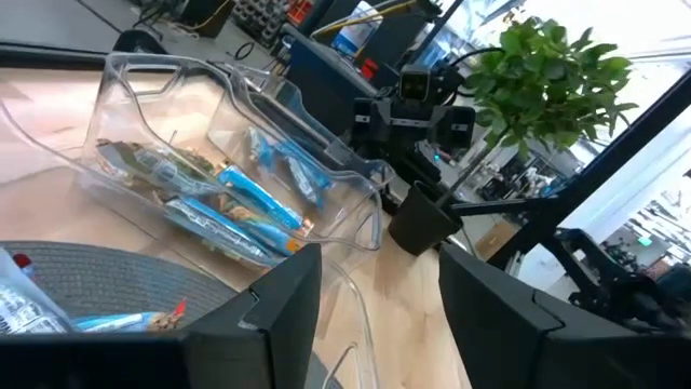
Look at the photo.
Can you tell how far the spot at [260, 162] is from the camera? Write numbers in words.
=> fifty-one centimetres
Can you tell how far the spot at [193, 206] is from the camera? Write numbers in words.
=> thirty-one centimetres
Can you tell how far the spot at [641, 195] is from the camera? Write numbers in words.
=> two hundred sixty-four centimetres
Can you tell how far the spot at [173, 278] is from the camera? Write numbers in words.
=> twenty-seven centimetres
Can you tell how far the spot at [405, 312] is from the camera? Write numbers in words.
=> forty-five centimetres
